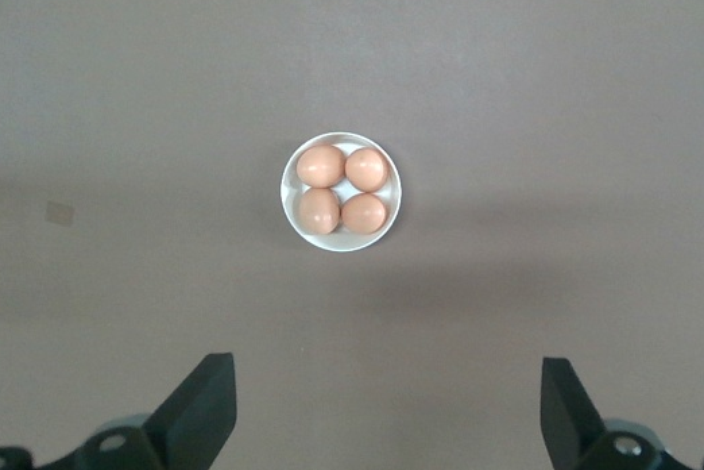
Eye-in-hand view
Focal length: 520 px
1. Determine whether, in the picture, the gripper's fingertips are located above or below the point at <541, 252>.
below
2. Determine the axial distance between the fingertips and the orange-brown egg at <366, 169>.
351 millimetres
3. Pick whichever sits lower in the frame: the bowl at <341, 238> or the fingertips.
the fingertips
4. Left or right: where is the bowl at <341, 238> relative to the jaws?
left
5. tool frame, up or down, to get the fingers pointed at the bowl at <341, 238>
down
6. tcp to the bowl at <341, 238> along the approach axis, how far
369 millimetres
